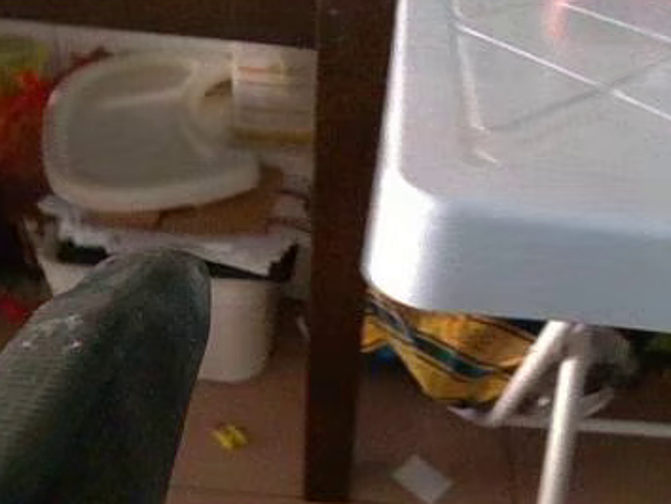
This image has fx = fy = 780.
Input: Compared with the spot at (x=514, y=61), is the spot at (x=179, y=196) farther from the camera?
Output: Yes
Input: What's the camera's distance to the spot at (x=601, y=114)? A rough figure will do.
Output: 314 mm from the camera.
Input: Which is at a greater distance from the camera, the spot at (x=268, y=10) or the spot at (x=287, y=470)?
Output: The spot at (x=287, y=470), by depth.
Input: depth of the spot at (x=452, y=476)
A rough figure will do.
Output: 1055 mm from the camera.
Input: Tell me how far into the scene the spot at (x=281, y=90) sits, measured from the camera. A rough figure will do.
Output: The spot at (x=281, y=90) sits about 1184 mm away.
